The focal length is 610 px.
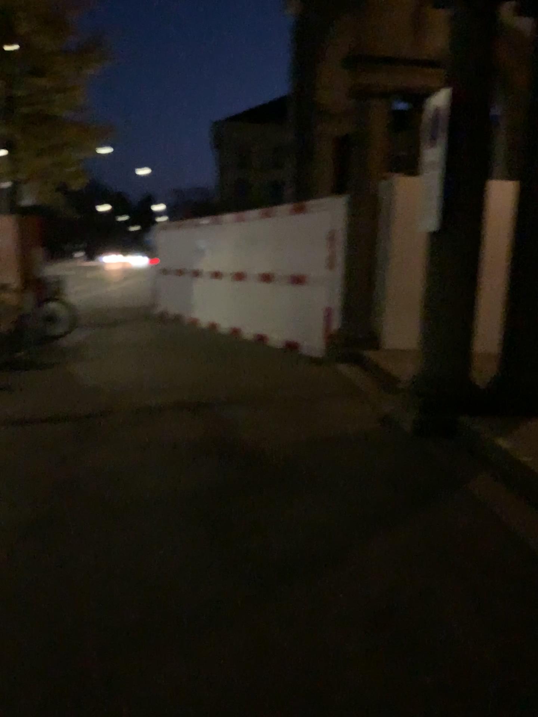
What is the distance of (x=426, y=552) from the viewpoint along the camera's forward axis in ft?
9.31

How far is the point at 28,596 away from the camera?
2.41 metres

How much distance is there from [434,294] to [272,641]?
3153 millimetres

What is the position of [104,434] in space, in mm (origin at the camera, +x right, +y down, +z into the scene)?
(-1260, 641, 4645)

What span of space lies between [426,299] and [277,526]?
7.72 feet

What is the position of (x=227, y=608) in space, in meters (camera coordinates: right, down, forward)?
(-0.16, 1.00, 2.35)

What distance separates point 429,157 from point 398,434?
210 cm

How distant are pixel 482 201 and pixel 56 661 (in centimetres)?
408

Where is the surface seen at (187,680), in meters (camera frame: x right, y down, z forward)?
(-0.26, 1.05, 1.93)

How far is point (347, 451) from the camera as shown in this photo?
169 inches

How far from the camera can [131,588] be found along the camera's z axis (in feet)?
8.13

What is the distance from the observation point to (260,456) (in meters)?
4.16

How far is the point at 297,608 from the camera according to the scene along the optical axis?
7.74 feet

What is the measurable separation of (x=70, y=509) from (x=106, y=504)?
0.63 ft

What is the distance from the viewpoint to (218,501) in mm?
3389

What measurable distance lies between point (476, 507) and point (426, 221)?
2227 mm

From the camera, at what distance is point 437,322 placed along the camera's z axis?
465 cm

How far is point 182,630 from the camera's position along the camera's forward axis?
7.21ft
